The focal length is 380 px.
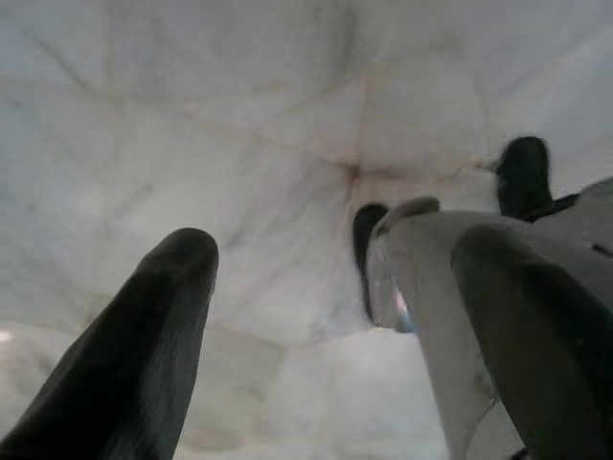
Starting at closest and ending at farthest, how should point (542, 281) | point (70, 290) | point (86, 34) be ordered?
point (542, 281)
point (86, 34)
point (70, 290)

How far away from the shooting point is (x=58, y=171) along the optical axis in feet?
1.870

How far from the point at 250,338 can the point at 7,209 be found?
16.59 inches

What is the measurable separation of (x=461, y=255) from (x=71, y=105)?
2.036ft

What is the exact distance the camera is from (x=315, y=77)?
543mm

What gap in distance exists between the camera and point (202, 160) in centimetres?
56.8

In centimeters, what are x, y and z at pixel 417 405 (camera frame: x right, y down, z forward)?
(17.9, 28.6, 63.9)

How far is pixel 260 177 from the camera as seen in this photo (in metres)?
0.576

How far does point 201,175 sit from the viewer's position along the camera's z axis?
57.4 centimetres

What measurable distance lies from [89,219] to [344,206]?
0.389m

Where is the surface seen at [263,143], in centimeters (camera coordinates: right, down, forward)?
(-6.6, -13.1, 56.5)

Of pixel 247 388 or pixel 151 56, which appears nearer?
pixel 151 56

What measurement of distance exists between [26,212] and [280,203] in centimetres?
38.8

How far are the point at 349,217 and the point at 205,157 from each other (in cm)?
23.1

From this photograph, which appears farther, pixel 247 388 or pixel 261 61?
pixel 247 388

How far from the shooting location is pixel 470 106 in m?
0.555

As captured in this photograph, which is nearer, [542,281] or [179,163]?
[542,281]

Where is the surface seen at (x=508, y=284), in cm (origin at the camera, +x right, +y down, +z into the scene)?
(3.9, 1.0, 7.6)

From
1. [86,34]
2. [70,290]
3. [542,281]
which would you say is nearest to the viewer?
[542,281]

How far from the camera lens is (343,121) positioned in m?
0.560

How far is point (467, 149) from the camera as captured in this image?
1.861ft

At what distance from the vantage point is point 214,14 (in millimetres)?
525

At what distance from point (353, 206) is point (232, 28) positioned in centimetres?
30.3
